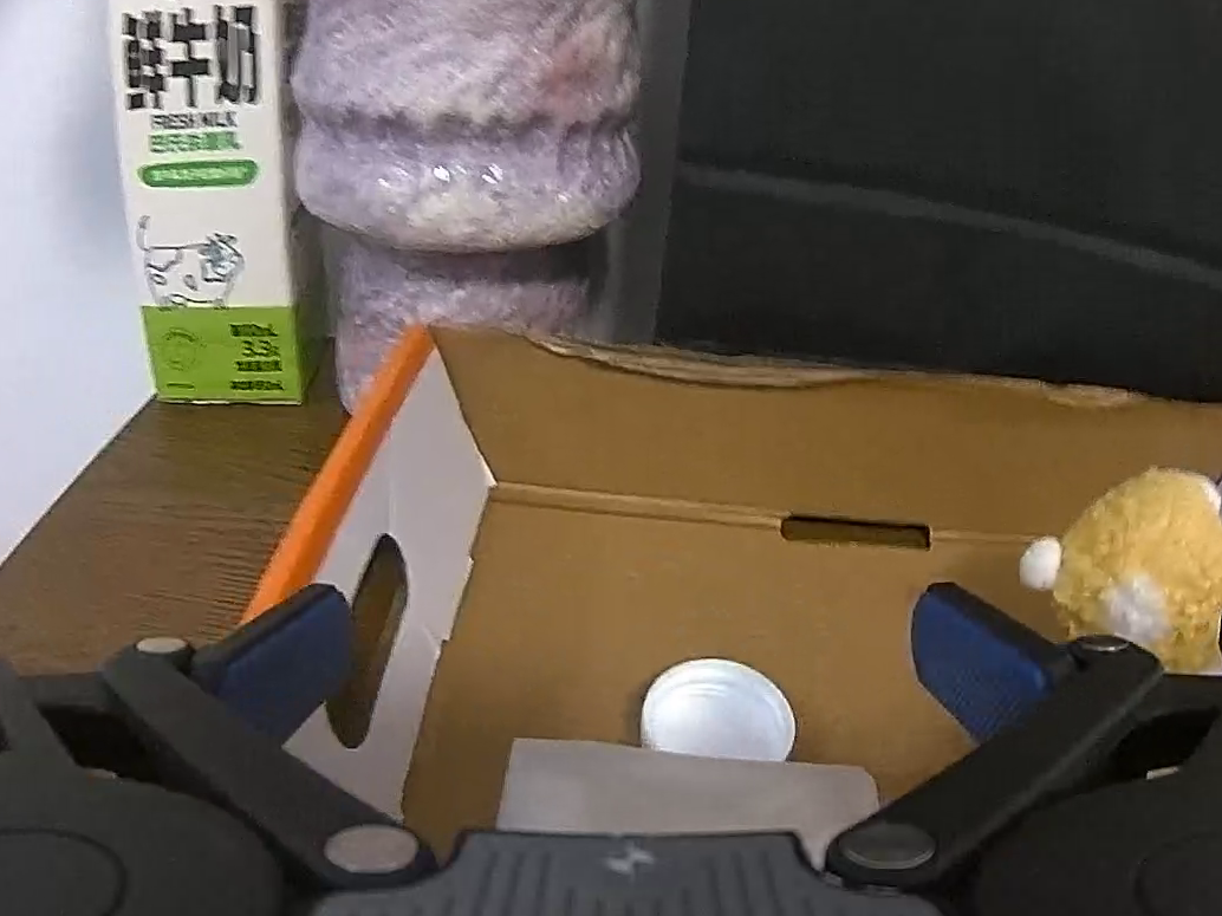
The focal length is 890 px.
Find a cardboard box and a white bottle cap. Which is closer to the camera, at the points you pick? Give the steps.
Cardboard box: at (592, 519), depth ≈ 32.2 cm
White bottle cap: at (703, 706), depth ≈ 23.2 cm
Compare the depths: 23.2 < 32.2
Closer: white bottle cap
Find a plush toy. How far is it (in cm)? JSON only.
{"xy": [1150, 566], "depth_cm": 20.0}
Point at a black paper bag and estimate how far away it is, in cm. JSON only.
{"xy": [1032, 33], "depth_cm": 26.0}
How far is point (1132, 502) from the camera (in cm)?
21.6
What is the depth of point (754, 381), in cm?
29.9
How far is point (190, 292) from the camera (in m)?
0.340
